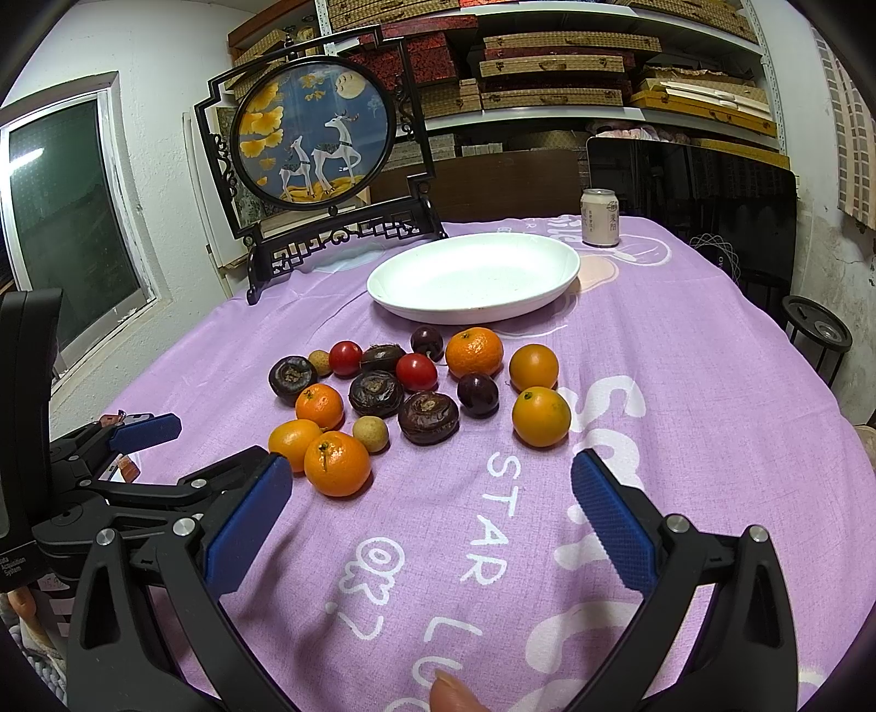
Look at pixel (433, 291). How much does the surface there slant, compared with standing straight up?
around 89 deg
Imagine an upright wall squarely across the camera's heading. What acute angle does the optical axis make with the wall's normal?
around 34 deg
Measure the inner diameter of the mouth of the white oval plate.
around 24 cm
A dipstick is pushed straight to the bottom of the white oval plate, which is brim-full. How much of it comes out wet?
around 3 cm
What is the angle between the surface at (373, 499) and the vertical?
around 90 deg
